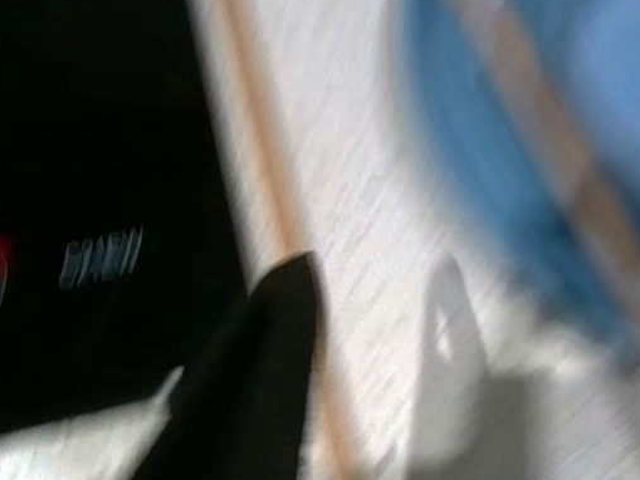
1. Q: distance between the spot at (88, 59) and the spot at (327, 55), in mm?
72 millimeters
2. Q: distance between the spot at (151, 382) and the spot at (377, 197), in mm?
85 millimeters
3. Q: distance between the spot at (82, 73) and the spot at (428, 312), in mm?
128 millimeters
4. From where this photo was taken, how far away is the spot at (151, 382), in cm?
23.6 centimeters
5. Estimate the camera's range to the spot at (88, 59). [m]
0.272 meters
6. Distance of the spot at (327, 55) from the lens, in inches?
10.6 inches
